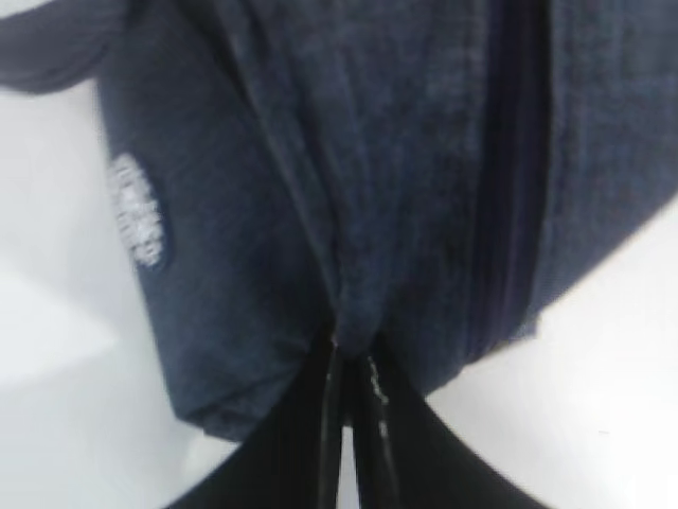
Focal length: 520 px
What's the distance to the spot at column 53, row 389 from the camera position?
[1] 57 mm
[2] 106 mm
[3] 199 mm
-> [3]
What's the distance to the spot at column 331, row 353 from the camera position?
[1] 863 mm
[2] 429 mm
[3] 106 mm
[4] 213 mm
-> [3]
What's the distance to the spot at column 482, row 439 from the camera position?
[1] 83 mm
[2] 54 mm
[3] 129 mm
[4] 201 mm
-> [4]
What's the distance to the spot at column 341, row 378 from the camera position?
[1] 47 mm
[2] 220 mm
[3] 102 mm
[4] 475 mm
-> [3]
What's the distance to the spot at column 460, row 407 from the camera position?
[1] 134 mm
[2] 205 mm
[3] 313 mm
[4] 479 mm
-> [2]
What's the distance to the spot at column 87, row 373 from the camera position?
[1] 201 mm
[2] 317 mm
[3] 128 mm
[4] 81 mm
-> [1]
